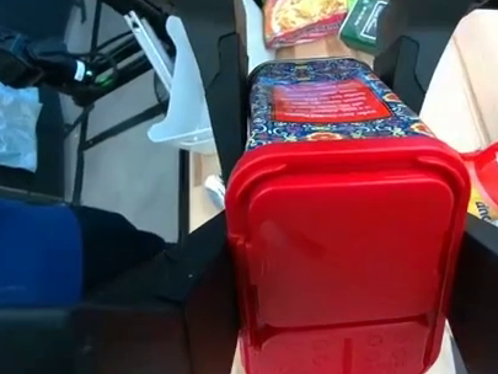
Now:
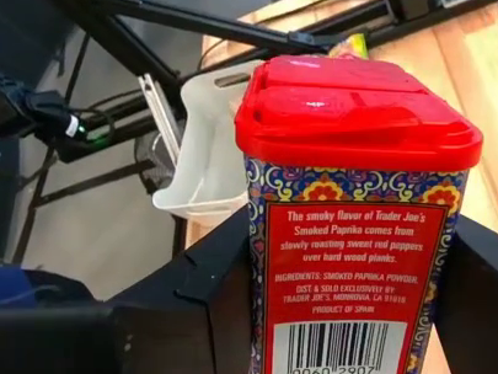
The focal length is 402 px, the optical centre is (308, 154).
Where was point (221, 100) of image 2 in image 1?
hidden
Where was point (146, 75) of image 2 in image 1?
[132, 13]
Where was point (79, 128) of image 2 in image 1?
[86, 72]
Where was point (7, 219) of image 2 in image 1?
[61, 163]
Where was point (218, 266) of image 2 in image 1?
on the gripper
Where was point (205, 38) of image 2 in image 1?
out of view
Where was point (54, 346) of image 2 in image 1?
on the gripper
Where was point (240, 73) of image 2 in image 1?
out of view
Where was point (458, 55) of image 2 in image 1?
out of view
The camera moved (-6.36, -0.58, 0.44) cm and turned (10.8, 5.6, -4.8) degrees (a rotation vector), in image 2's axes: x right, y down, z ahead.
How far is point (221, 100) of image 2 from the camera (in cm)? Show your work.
In image 1: hidden, so can't triangulate
Depth ≈ 54.5 cm
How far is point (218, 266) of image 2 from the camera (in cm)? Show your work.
In image 1: it moves with the camera, so can't triangulate
Depth ≈ 6.9 cm
